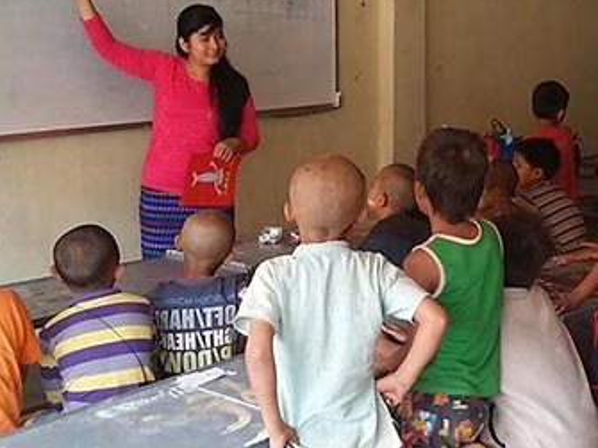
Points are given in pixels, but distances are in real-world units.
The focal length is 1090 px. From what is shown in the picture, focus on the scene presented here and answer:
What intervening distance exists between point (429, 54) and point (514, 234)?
372 centimetres

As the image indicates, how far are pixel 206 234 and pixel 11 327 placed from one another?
21.7 inches

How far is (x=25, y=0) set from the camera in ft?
13.2

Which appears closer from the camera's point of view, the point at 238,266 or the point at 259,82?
the point at 238,266

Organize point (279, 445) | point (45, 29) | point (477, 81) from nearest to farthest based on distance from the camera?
point (279, 445) < point (45, 29) < point (477, 81)

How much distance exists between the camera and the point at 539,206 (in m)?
3.92

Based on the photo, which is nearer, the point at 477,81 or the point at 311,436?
the point at 311,436

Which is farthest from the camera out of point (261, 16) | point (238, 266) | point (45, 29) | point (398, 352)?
point (261, 16)

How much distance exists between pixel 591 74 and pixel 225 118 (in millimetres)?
4386

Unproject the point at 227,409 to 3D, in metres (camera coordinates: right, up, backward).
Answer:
(-0.14, -0.36, -2.16)

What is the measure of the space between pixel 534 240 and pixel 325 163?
685mm

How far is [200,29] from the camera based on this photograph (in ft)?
12.3

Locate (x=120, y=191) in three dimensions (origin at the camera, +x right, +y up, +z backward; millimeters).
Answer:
(-717, 131, -4522)

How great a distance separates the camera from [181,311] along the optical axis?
8.48 feet

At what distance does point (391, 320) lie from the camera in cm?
216

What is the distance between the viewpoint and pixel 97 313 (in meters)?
2.43

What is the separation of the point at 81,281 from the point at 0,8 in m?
1.76

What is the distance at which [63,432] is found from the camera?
2048mm

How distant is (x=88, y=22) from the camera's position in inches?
154

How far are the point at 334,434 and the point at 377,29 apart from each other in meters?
3.94

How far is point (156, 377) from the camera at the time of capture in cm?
252

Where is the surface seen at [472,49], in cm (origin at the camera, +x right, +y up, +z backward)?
(102, 104, -639)

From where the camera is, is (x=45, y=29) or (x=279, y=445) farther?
(x=45, y=29)
